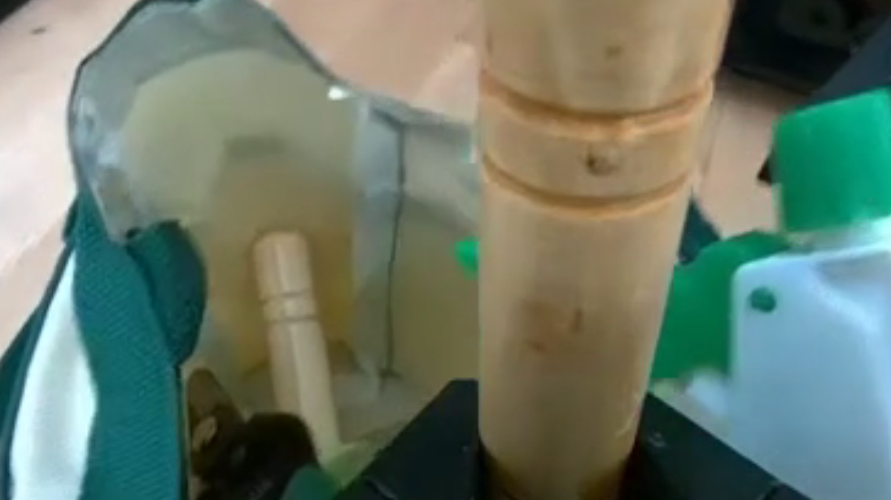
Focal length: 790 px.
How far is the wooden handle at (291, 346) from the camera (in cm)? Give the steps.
Real size ≈ 1.6 cm
Edges: (269, 350), (327, 342)
Size in the image = √((327 - 269)² + (350 - 342)²) = 59 px
Depth = focal length × real size / size in the image = 790 × 1.6 / 59 = 21.4 cm
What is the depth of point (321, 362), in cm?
21.7
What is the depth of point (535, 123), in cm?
6.1
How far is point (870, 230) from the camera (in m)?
0.09
